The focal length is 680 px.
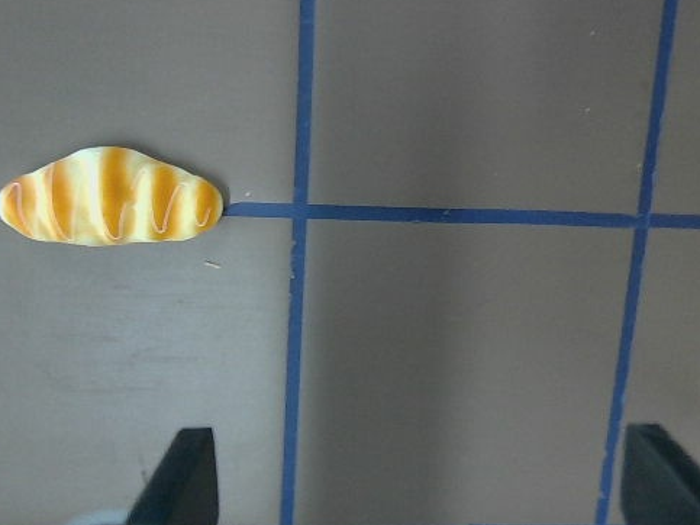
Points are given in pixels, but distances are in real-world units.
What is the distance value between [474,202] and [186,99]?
200 millimetres

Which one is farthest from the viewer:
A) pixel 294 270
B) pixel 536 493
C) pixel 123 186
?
pixel 536 493

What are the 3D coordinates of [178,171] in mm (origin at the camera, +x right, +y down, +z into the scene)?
(-108, -57, 434)

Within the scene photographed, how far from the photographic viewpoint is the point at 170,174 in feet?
1.412

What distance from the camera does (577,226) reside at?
1.523 ft

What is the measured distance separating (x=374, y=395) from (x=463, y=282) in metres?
0.102

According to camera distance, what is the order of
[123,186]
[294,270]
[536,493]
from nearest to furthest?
[123,186] → [294,270] → [536,493]

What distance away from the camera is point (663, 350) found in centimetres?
48.3

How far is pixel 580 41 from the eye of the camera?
1.450ft

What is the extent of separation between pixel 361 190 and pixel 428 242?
0.058 m

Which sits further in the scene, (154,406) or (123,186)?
(154,406)

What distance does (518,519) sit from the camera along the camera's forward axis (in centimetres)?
50.3

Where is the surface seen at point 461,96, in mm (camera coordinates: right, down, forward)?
(73, -109, 445)

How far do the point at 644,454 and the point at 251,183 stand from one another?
1.161 feet

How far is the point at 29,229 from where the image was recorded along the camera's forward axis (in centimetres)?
43.1

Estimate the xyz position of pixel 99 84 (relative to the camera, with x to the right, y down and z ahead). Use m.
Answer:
(-0.158, -0.112, 0.435)

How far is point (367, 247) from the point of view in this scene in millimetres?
461

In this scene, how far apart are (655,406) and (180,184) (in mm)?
371

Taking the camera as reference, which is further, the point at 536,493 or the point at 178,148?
the point at 536,493

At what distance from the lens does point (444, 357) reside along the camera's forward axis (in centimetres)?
47.7

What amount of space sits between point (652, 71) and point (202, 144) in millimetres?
301

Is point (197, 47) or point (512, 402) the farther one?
point (512, 402)

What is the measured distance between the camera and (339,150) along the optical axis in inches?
17.66
